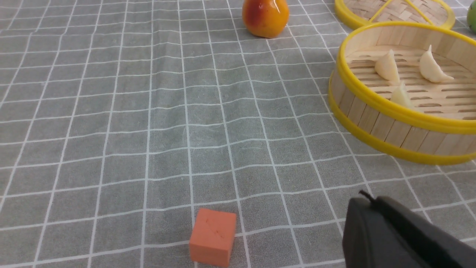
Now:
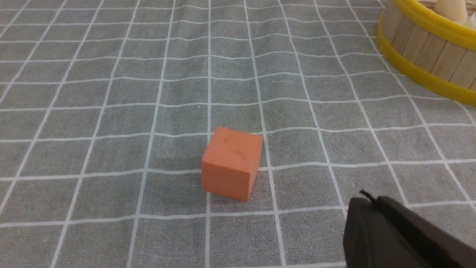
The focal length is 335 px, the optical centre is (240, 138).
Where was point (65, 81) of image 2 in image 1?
[63, 161]
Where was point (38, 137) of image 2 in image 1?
[48, 220]
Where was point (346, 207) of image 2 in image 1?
[304, 264]
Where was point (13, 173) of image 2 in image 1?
[32, 258]
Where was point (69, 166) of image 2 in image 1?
[78, 246]
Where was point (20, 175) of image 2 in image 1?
[38, 259]
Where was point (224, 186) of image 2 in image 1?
[208, 258]
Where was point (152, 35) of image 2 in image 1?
[135, 106]
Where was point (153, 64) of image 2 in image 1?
[139, 137]
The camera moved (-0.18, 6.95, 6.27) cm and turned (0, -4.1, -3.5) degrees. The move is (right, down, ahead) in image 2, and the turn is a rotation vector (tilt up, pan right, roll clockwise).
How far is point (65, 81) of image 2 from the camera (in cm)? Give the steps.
Match in image 1: (63, 161)
Lens distortion: small
Without the rotation = (63, 161) rotated by (0, 4.1, 3.5) degrees = (92, 150)
Shift in y = 150 - 81 = 69 px
Pixels from centre = 150 - 138 = 12 px
Depth = (focal length × move down - pixels from centre × move ahead) / shift = (335 × 6.95 - 12 × 6.27) / 69 = (2328.25 - 75.24) / 69 = 2253.01 / 69 = 32.7 cm
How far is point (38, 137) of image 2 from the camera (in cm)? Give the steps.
Match in image 1: (48, 220)
Lens distortion: small
Without the rotation = (48, 220) rotated by (0, 4.1, 3.5) degrees = (74, 206)
Shift in y = 206 - 137 = 69 px
Pixels from centre = 206 - 138 = 68 px
Depth = (focal length × move down - pixels from centre × move ahead) / shift = (335 × 6.95 - 68 × 6.27) / 69 = (2328.25 - 426.36) / 69 = 1901.89 / 69 = 27.6 cm
